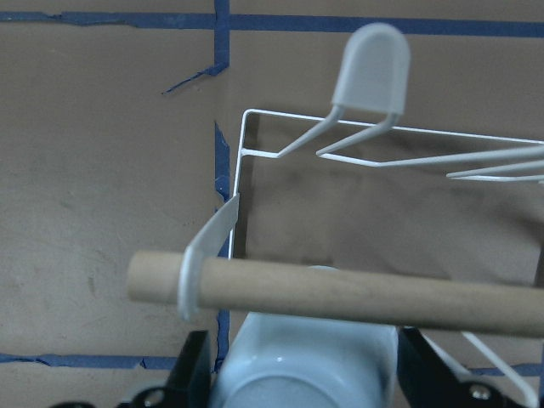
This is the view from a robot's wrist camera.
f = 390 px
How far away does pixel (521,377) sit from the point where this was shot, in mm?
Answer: 286 millimeters
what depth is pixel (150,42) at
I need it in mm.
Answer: 261 millimeters
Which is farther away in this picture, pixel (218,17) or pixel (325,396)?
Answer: pixel (218,17)
